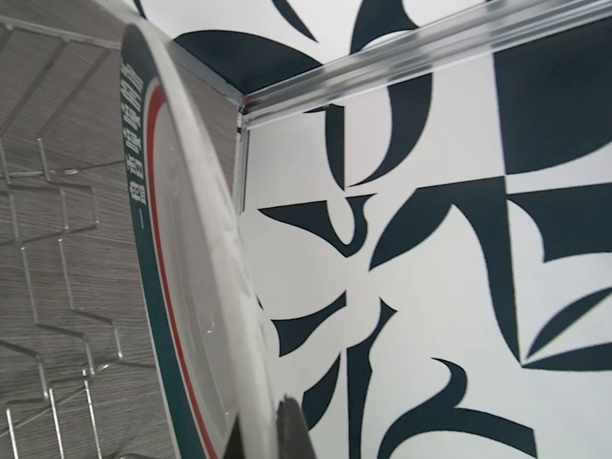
Checking pixel column 293, row 224 against pixel column 500, row 27, the one with less depth is pixel column 500, row 27.
Of pixel column 248, row 98 and pixel column 359, row 206, the one nearer the lens is pixel column 359, row 206.
The camera is separated from pixel column 311, row 173 by 0.485 m.
A straight line from pixel column 500, row 27 to pixel column 249, row 160 would be 0.339 m long.
Of pixel column 249, row 160 and pixel column 205, row 87, the more distant from the viewpoint is pixel column 249, row 160.
